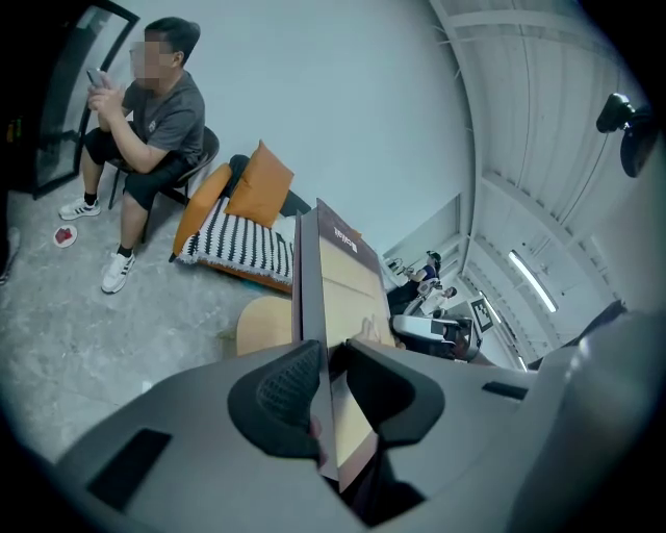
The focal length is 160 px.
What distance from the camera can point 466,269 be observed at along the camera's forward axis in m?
4.538

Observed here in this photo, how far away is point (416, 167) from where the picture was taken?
1528mm

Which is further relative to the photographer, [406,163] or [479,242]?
[479,242]

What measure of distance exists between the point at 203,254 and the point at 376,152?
1601mm

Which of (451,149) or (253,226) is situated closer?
(253,226)

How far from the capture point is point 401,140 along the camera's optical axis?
4.098ft

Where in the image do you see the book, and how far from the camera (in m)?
[338, 276], 0.131 m

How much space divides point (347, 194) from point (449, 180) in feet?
5.253

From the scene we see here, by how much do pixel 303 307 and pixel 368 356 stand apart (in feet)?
0.193

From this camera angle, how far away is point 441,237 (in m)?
3.258

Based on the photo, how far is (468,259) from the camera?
4.142 m

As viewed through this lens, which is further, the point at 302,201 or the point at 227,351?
the point at 302,201

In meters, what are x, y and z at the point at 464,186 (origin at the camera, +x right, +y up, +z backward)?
(2.158, 1.240, -1.989)

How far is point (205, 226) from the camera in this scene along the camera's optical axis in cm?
69.9

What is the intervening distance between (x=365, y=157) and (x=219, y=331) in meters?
1.795

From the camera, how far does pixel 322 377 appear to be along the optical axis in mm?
98

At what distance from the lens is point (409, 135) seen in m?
1.229

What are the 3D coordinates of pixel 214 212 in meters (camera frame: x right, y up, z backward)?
(-0.694, 0.296, -0.792)
